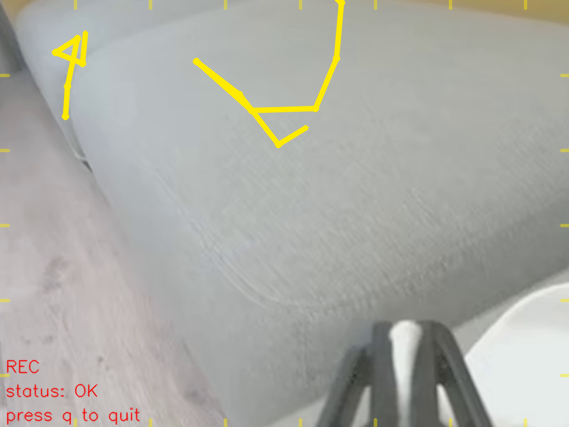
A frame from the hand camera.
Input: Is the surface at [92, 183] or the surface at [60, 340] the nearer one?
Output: The surface at [60, 340].
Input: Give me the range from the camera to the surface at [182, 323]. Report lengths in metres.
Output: 0.681 m.
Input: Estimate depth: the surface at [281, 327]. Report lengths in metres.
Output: 0.479 m.
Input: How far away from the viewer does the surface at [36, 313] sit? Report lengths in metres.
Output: 1.284 m.
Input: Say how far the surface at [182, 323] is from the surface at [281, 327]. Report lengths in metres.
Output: 0.224 m.
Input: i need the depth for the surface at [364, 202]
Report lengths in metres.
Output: 0.528 m.
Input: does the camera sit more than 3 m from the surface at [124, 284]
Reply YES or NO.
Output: NO.
